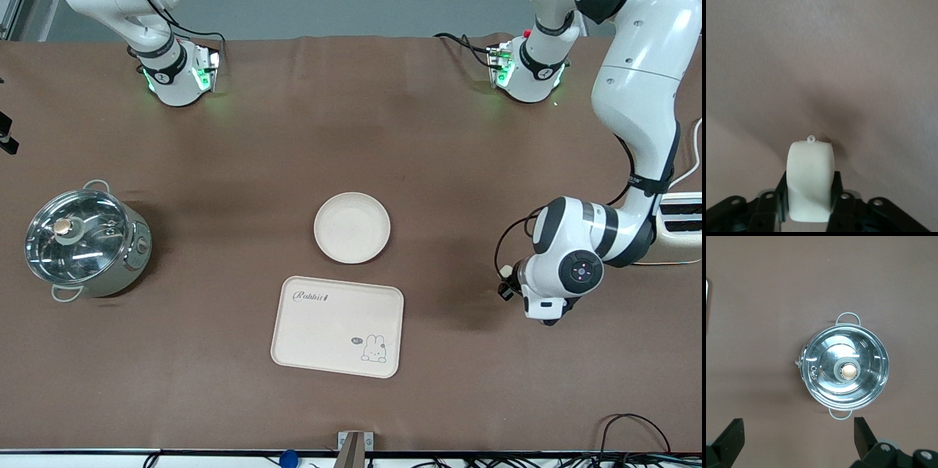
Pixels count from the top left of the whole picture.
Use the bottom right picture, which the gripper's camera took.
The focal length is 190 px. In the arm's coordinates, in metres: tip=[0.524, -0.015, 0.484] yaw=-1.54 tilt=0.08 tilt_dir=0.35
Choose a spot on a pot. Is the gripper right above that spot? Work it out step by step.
Pot: at (844, 369)
Where the gripper would land: (810, 367)
Gap right in the image ≈ 0.090 m
Gap up in the image ≈ 0.002 m
Image right, in the arm's axes = (cos(yaw), sin(yaw)) = (cos(-1.54), sin(-1.54)) = (0.031, -1.000)
Image up, in the arm's axes = (-sin(yaw), cos(yaw)) = (1.000, 0.031)
Move = gap right × image right + gap up × image up = 0.090 × (0.031, -1.000) + 0.002 × (1.000, 0.031) = (0.005, -0.090) m
New position = tip + move = (0.524, -0.015) + (0.005, -0.090) = (0.529, -0.105) m
Distance to move = √(0.005² + (-0.090)²) = 0.090 m
Lined up (within 0.02 m)? 0.090 ≥ 0.02, so no
